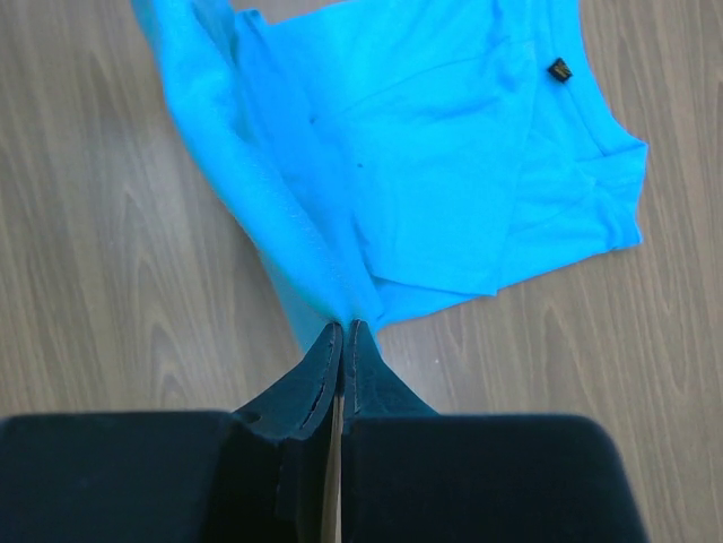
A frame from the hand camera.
Less than 500 mm from the camera: is that where pixel (x=67, y=23) is? yes
Range to pixel (x=62, y=295)? approximately 303 mm
Quick sanity check: pixel (x=366, y=175) more than 400 mm out from the camera? no
Estimate depth: pixel (x=586, y=182). approximately 319 mm
How far is pixel (x=133, y=231) from where the picture was taken? approximately 306 mm
Depth of pixel (x=436, y=372) from the viewer? approximately 327 mm
Estimate the true distance between pixel (x=586, y=182) and pixel (x=366, y=175). approximately 159 mm
Find the depth of pixel (x=391, y=319). approximately 320 mm
